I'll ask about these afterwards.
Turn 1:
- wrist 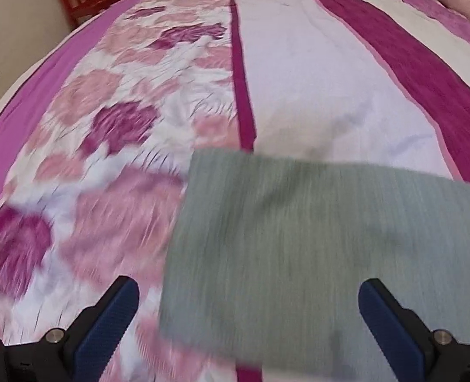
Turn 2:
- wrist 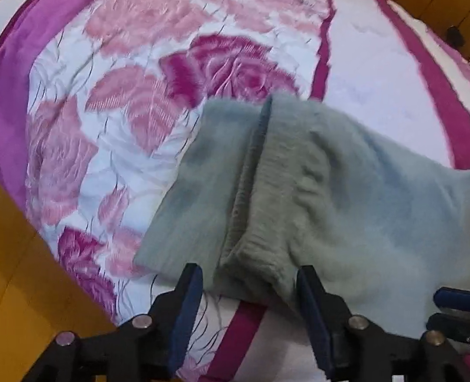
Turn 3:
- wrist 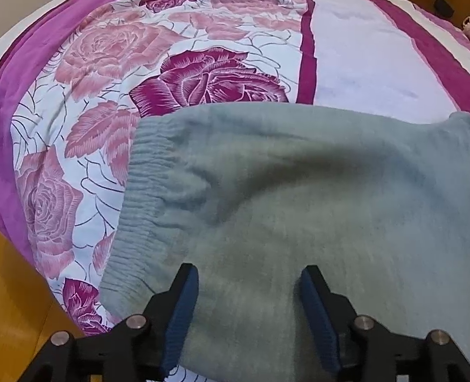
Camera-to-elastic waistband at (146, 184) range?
about 149 mm
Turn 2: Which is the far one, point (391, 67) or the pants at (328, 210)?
point (391, 67)
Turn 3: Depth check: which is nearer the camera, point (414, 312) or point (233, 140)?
point (414, 312)
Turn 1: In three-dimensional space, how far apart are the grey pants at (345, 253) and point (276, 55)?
about 260 mm
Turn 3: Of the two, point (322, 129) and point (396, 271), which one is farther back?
point (322, 129)
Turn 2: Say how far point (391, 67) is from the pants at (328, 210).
about 332 mm
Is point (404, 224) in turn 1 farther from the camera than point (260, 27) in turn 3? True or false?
false
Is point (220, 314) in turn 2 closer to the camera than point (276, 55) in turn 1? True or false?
true
